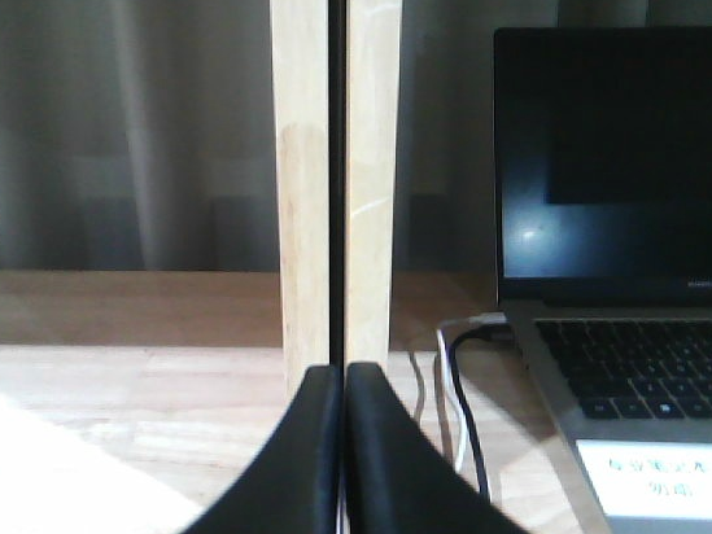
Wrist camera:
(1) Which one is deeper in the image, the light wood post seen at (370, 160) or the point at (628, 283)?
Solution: point at (628, 283)
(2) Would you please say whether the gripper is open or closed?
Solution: Closed
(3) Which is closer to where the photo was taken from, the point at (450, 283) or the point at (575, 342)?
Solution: point at (575, 342)
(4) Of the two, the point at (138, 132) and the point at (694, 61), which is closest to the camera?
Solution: point at (694, 61)
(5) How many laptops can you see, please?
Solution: There is one laptop in view.
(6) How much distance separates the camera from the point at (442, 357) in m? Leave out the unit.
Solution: 0.401
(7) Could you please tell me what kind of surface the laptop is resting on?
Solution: A light wooden surface
